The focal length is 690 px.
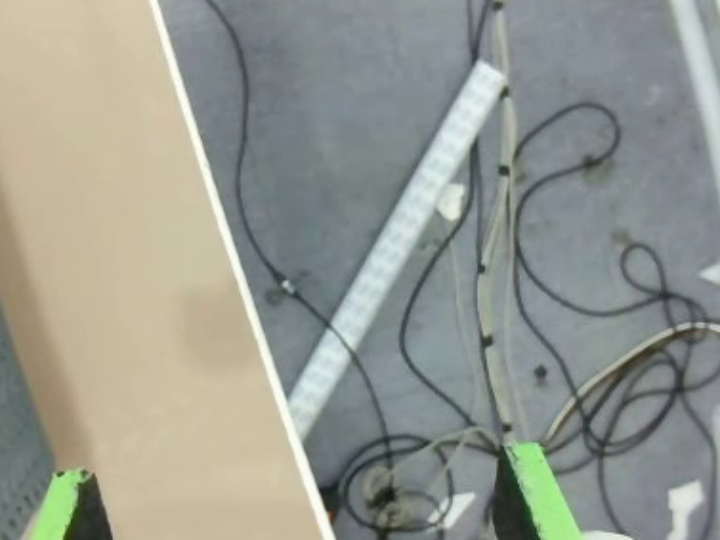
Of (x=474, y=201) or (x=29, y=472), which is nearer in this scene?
(x=29, y=472)

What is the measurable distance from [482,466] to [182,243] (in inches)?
43.00

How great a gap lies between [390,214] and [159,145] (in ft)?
3.037

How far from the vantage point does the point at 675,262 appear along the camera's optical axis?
1.304 m

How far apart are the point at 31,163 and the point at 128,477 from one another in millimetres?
165

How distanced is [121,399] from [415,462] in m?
1.020

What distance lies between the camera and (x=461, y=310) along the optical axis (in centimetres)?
126.2

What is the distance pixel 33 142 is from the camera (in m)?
0.310

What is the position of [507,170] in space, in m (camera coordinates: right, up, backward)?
(0.269, 0.182, -1.250)

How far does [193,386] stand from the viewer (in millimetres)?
329

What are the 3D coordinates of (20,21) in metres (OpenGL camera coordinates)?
(-0.167, 0.125, -0.303)

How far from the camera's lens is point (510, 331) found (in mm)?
1276

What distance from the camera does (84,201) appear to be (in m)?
0.315

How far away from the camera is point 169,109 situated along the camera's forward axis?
31.6cm

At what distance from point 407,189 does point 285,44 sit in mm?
336

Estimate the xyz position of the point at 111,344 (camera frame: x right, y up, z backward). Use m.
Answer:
(-0.120, -0.036, -0.323)

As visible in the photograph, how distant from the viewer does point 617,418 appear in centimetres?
131.8

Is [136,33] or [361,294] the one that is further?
[361,294]

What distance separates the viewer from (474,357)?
1272 mm

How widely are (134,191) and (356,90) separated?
3.074ft

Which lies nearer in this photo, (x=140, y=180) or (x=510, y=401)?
(x=140, y=180)
